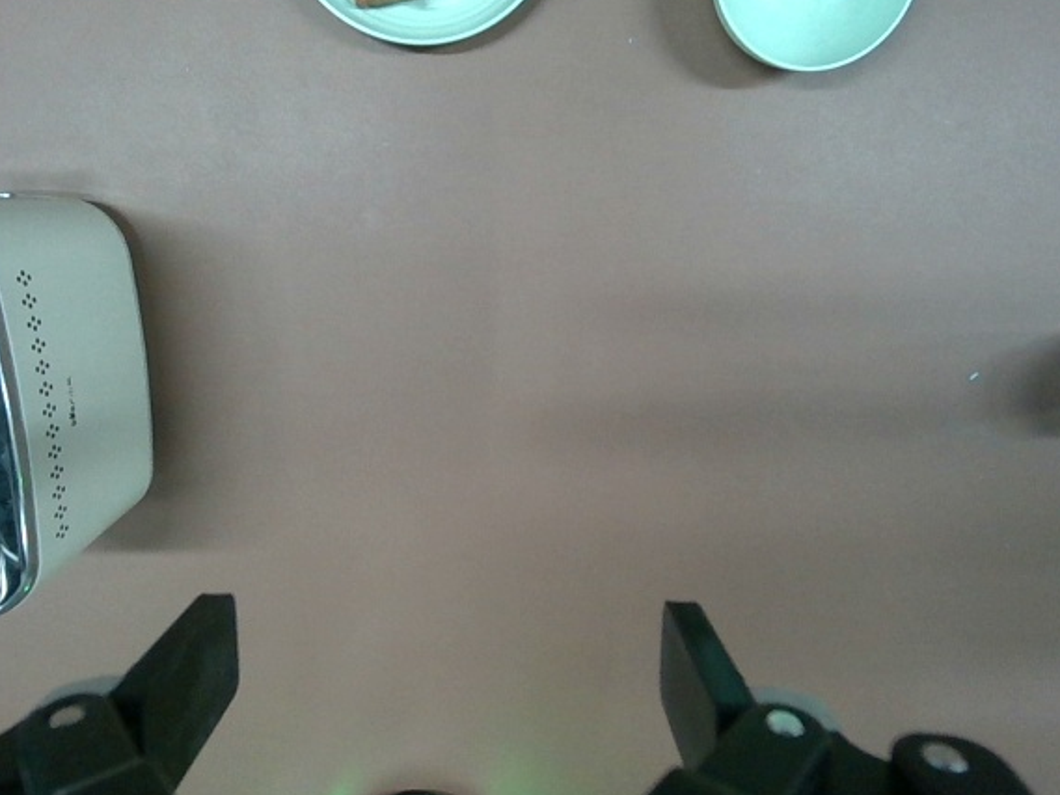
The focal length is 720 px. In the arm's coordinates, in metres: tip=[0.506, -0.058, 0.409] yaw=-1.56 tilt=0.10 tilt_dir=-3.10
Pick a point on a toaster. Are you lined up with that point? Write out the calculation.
Toaster: at (19, 350)
Spot straight below the gripper: (481, 349)
Error right in the picture ≈ -0.258 m
Error up in the picture ≈ 0.031 m
Picture right, in the arm's axes = (cos(yaw), sin(yaw)) = (cos(-1.56), sin(-1.56)) = (0.011, -1.000)
Picture up, in the arm's axes = (-sin(yaw), cos(yaw)) = (1.000, 0.011)
Move = error right * picture right + error up * picture up = -0.258 * (0.011, -1.000) + 0.031 * (1.000, 0.011) = (0.028, 0.258) m
New position = tip + move = (0.506, -0.058) + (0.028, 0.258) = (0.534, 0.200) m
Length of the move = sqrt(0.028^2 + 0.258^2) = 0.260 m
Lined up (within 0.02 m)? 0.260 >= 0.02, so no
